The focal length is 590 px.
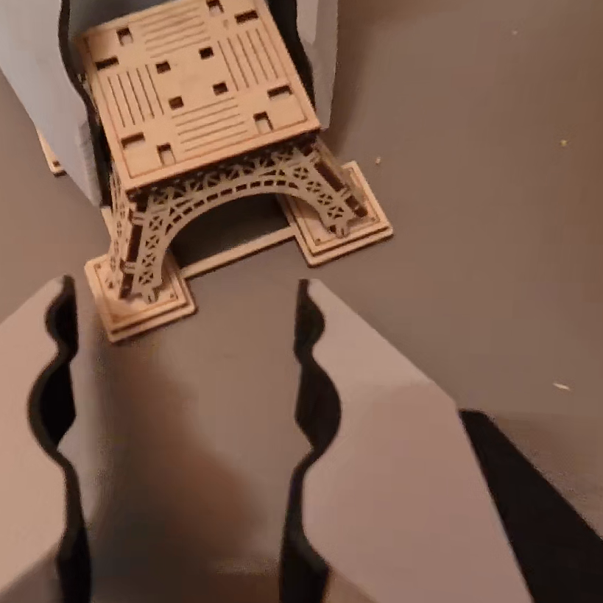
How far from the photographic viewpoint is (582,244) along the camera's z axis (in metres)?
0.179

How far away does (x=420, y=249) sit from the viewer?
0.575 feet

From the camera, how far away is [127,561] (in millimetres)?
136

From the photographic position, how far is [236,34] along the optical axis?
148 millimetres

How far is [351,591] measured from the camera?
0.067m

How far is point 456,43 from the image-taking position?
0.668 ft
